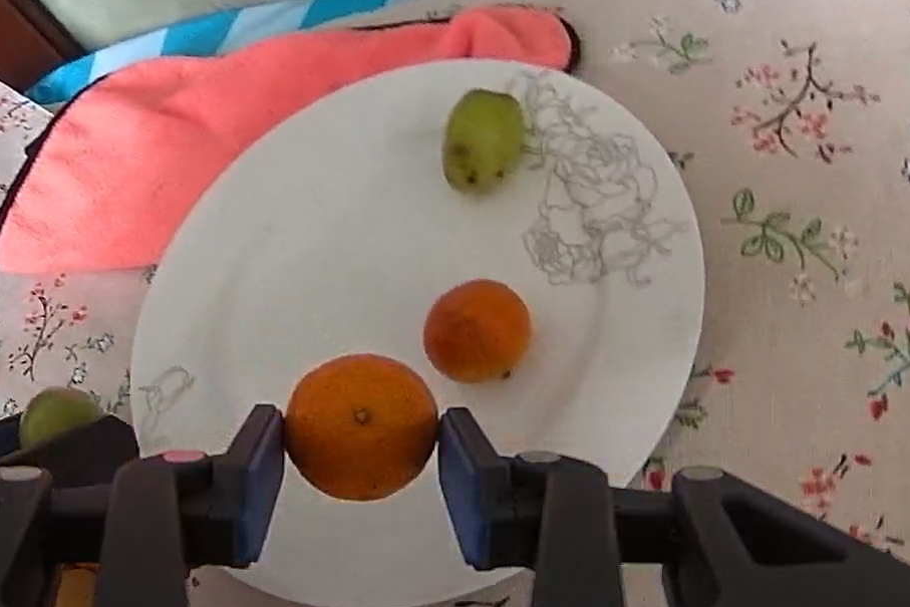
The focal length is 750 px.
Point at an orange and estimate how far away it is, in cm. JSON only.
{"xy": [358, 417], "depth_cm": 13.2}
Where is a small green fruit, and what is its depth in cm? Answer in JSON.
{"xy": [487, 127], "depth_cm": 24.9}
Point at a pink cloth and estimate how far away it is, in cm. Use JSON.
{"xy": [129, 156], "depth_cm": 34.4}
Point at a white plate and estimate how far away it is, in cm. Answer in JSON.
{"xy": [319, 250], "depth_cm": 28.5}
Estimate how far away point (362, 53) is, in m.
0.324
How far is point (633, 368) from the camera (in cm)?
19.9
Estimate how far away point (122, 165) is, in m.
0.345
